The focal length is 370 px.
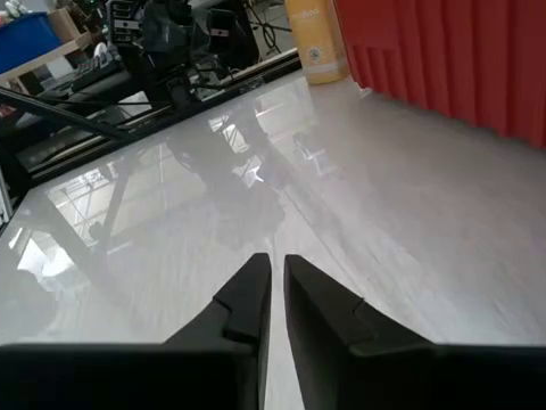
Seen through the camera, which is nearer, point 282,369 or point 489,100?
point 282,369

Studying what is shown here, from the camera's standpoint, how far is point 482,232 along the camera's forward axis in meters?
0.265

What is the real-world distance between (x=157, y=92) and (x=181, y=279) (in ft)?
1.563

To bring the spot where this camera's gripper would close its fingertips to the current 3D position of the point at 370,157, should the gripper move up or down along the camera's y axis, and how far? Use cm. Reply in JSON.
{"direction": "up", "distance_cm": 6.6}

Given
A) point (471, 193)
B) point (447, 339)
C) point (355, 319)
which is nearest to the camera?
point (355, 319)

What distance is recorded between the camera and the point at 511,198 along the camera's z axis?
0.926 ft

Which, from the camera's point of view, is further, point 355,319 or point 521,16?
point 521,16

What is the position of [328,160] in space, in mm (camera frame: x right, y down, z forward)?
(57, -48, 398)

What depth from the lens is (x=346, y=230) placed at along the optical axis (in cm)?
30.7

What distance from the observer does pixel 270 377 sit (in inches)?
8.87

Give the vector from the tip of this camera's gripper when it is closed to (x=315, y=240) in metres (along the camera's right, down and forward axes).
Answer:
(0.034, 0.011, 0.200)

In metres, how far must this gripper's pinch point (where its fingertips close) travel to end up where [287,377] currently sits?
0.141

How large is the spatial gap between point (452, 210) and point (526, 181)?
0.188 feet

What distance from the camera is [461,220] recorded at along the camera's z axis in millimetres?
280

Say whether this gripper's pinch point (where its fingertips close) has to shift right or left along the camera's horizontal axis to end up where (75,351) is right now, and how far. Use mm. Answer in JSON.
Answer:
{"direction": "left", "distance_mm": 20}

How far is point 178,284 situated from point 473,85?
0.310m

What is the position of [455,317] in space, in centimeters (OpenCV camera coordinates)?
(10.6, 6.5, 22.4)

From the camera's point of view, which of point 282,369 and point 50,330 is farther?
point 50,330

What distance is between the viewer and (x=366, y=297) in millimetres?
251

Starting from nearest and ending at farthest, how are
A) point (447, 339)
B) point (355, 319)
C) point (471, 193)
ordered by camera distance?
point (355, 319) → point (447, 339) → point (471, 193)

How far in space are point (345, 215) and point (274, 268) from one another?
0.782 ft

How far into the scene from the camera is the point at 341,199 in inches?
13.41

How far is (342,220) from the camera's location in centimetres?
31.8

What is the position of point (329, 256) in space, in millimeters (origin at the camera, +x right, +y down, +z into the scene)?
(43, 40, 290)

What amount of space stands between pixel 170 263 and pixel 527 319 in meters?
0.271

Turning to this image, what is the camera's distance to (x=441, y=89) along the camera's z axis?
36.8 centimetres

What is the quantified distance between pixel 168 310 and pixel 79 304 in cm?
11.1
